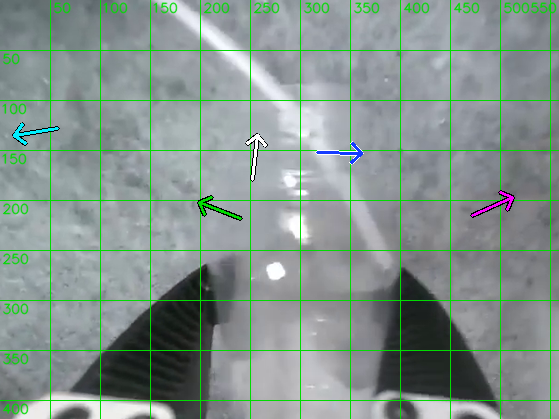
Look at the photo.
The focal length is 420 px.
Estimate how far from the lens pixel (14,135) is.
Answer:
0.113 m
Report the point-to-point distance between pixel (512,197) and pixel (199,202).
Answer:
0.087 m
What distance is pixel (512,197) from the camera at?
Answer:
0.115 m
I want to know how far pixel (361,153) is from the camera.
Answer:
0.111 m
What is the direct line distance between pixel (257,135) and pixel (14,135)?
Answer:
0.064 m
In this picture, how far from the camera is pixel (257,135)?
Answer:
0.110 m
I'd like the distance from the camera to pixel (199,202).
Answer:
0.120 m
